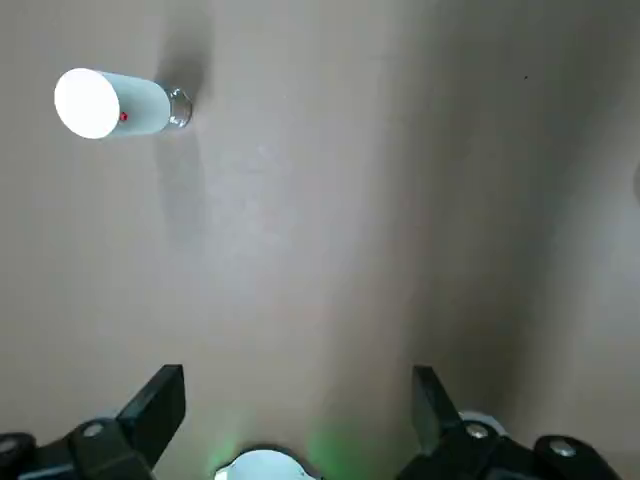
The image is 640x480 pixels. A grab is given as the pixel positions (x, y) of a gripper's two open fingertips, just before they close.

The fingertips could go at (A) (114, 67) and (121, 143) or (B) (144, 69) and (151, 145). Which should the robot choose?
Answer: A

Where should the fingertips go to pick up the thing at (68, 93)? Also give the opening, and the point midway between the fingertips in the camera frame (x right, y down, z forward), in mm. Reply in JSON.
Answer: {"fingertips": [[100, 61], [111, 148]], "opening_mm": 79, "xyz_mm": [-206, -134, 368]}

